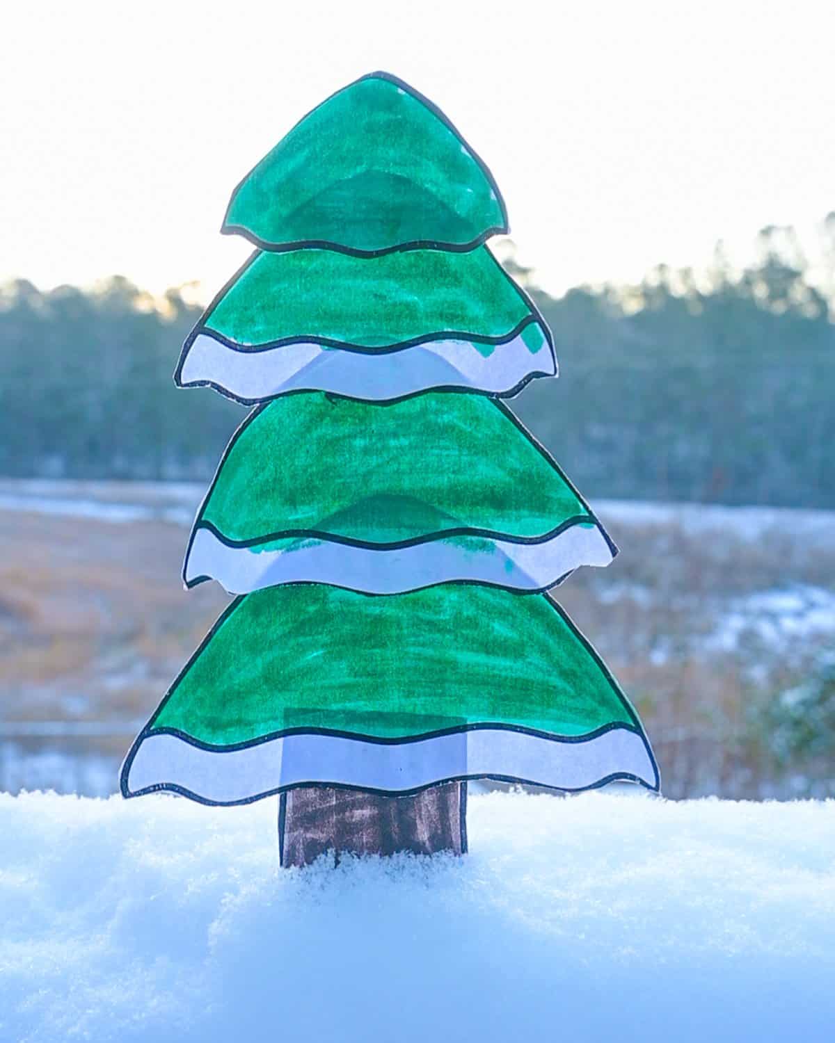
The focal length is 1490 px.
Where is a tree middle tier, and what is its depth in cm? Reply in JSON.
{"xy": [390, 498], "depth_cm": 49.3}
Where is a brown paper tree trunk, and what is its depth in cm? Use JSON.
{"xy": [371, 822], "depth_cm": 50.2}
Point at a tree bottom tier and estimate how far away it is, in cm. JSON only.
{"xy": [390, 697], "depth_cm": 49.0}
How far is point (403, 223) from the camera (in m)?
0.489
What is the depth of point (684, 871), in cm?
51.0
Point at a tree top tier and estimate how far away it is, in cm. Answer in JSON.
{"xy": [369, 179], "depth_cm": 49.2}
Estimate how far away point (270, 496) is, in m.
0.495
